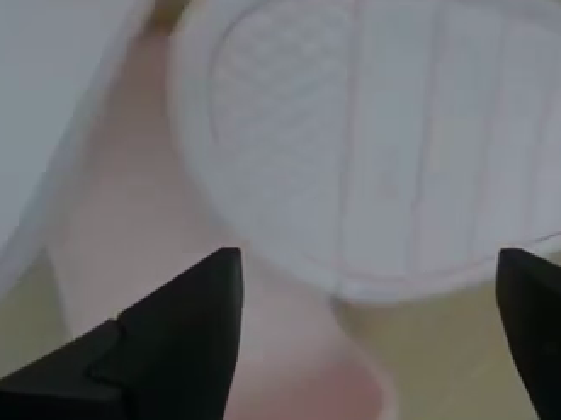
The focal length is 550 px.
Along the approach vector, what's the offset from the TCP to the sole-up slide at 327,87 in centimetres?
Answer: 5.2 cm
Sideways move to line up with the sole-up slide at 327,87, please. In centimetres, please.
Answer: 0.9 cm to the left
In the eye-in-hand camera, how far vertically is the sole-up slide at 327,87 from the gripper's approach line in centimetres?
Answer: 2.9 cm up
